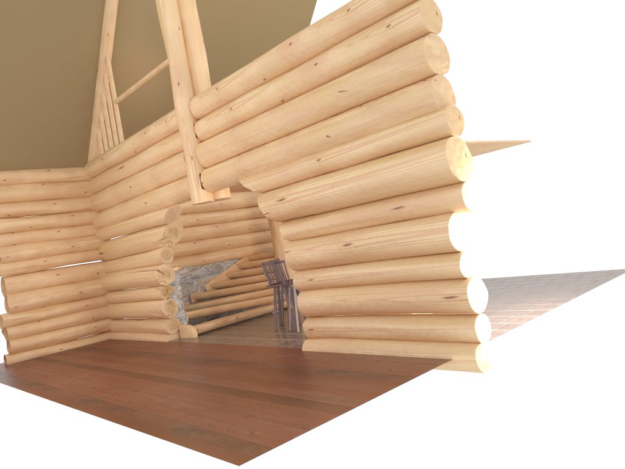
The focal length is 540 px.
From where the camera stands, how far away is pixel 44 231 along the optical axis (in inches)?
508

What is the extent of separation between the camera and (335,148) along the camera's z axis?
7.25 metres

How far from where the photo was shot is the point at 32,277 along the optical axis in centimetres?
1266

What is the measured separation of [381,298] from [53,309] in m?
9.29

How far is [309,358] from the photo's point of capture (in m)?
7.44

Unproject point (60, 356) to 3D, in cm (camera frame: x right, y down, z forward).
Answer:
(-555, 270, 1192)

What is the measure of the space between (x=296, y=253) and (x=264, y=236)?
7.01 metres

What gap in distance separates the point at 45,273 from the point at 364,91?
9.72 metres

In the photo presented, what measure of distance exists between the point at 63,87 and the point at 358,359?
9671 millimetres

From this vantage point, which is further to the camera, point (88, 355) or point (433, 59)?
point (88, 355)

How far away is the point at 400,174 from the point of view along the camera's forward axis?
6355 mm

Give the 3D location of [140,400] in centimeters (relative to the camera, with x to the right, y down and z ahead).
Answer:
(-215, 206, 674)

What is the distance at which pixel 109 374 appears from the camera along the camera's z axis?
882 centimetres

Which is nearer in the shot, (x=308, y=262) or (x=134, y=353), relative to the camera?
(x=308, y=262)

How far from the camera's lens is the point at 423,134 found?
6.17 meters

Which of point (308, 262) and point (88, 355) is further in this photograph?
point (88, 355)

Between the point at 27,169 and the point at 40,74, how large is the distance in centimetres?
234

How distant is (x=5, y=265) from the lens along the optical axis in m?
12.3

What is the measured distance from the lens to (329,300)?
7546 mm

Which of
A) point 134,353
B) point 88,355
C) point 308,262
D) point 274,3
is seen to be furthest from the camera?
point 274,3

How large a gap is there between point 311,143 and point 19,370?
7.92m

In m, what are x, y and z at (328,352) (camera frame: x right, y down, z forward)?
(0.23, 1.65, 7.60)

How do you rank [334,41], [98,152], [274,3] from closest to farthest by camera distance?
[334,41] → [98,152] → [274,3]
